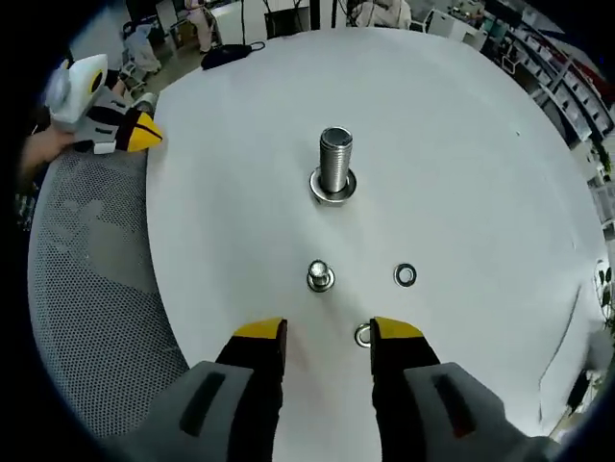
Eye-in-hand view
[INFO] measured depth of the spot at pixel (202, 267): 15.5cm.
[INFO] the thick threaded stud/the spot at pixel (311, 217) closer to camera: The thick threaded stud.
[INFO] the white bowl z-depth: Not visible.
[INFO] white round table position in the image: (461, 144)
[INFO] pixel of the washer: (335, 195)
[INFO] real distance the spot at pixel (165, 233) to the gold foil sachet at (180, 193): Gold foil sachet not visible.
